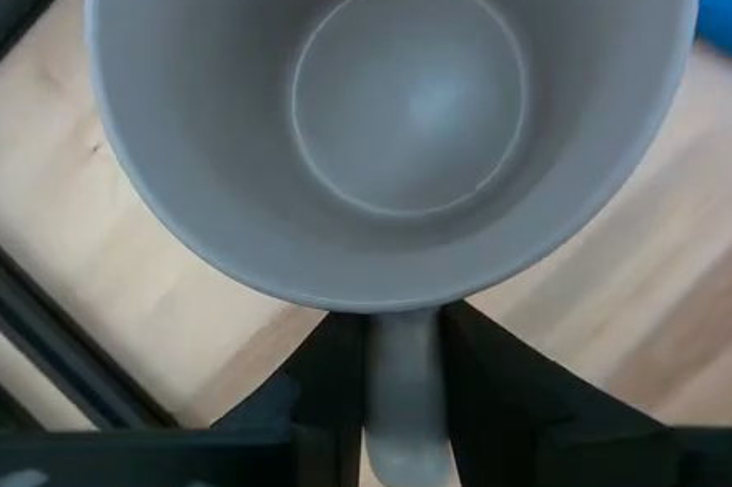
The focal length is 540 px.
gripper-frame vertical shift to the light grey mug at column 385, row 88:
up by 4cm
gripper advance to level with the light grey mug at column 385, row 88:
3cm
